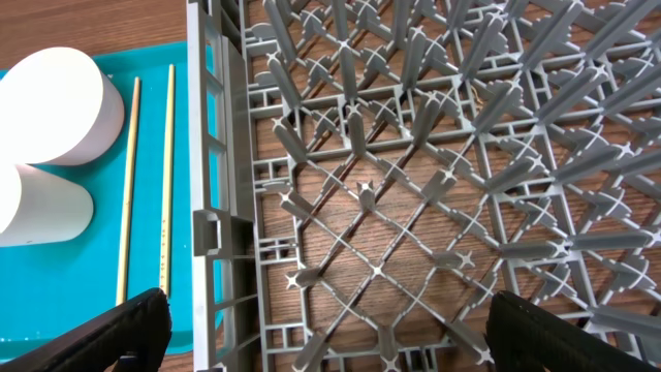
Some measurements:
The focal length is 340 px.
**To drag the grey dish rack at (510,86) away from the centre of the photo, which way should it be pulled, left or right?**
right

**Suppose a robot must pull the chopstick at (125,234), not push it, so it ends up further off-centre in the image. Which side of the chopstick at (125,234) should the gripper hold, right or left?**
left

